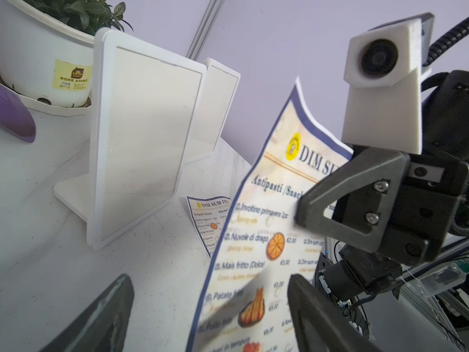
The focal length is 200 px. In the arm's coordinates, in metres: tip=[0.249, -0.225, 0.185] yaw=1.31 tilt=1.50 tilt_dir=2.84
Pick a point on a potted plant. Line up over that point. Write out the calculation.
Potted plant: pixel (47, 31)
Going straight down, the gripper lands at: (213, 285)
Gap right in the picture ≈ -0.263 m
Gap up in the picture ≈ 0.290 m
Picture right, in the arm's axes = (cos(yaw), sin(yaw)) = (cos(1.31), sin(1.31)) = (0.258, 0.966)
Picture up, in the arm's axes = (-sin(yaw), cos(yaw)) = (-0.966, 0.258)
Move = gap right × picture right + gap up × picture up = -0.263 × (0.258, 0.966) + 0.290 × (-0.966, 0.258) = (-0.348, -0.179) m
Goal = tip + move = (0.249, -0.225) + (-0.348, -0.179) = (-0.099, -0.404) m
Distance to move = √((-0.348)² + (-0.179)²) = 0.391 m
Lined up already (within 0.02 m)? 0.391 ≥ 0.02, so no
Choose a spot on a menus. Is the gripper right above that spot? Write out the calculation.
Menus: pixel (209, 210)
Going straight down, the gripper lands at: (213, 285)
Gap right in the picture ≈ 0.085 m, after correcting for the viewing angle (in raw pixels, the point is left of the landing spot)
Gap up in the picture ≈ 0.255 m
Picture right, in the arm's axes = (cos(yaw), sin(yaw)) = (cos(1.31), sin(1.31)) = (0.258, 0.966)
Picture up, in the arm's axes = (-sin(yaw), cos(yaw)) = (-0.966, 0.258)
Move = gap right × picture right + gap up × picture up = 0.085 × (0.258, 0.966) + 0.255 × (-0.966, 0.258) = (-0.224, 0.148) m
Goal = tip + move = (0.249, -0.225) + (-0.224, 0.148) = (0.025, -0.077) m
Distance to move = √((-0.224)² + 0.148²) = 0.268 m
Lined up (within 0.02 m)? 0.268 ≥ 0.02, so no
